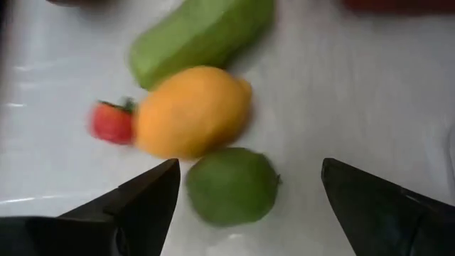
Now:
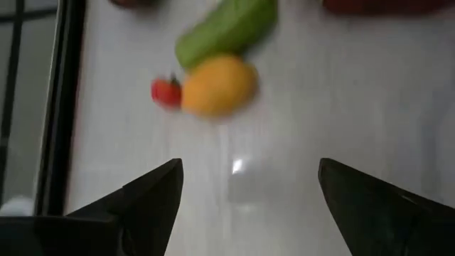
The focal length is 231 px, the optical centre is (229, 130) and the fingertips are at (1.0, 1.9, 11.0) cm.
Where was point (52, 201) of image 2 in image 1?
out of view
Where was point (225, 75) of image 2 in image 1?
[204, 90]
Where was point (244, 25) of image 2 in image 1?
[232, 22]
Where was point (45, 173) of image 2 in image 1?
out of view
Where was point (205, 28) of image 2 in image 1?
[175, 24]
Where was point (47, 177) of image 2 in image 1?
out of view
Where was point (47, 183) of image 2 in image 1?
out of view
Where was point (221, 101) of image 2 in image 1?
[197, 135]
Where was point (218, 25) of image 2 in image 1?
[194, 21]
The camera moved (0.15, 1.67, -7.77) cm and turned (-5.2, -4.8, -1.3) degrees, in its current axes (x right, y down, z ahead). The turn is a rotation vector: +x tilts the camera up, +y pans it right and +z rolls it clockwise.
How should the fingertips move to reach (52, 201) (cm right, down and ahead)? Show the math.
Same point in image 1: out of view, so can't triangulate
Estimated depth ≈ 25.9 cm
Right of the camera ≈ -20.1 cm
Down from the camera ≈ 8.1 cm
Offset = (right, down, depth) - fingertips = (-20.1, 8.1, 25.9) - (1.0, 1.9, 11.0) = (-21.1, 6.2, 14.9) cm
Between the fingers? no
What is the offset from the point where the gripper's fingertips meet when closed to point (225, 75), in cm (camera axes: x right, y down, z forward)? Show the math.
Same point in image 1: (204, 90)
Lens distortion: small
Corrected for the turn = (204, 90) rotated by (5.2, 4.8, 1.3) degrees = (224, 68)
Parallax in y = 68 - 75 = -7 px, too small to triangulate
Estimated depth ≈ 19.9 cm
Right of the camera = (x - centre x) · depth / focal length = (225 - 229) · 19.9 / 231 = -0.3 cm
Down from the camera = (y - centre y) · depth / focal length = (75 - 130) · 19.9 / 231 = -4.7 cm
Offset = (right, down, depth) - fingertips = (-0.3, -4.7, 19.9) - (1.0, 1.9, 11.0) = (-1.3, -6.6, 8.9) cm
Between the fingers? no
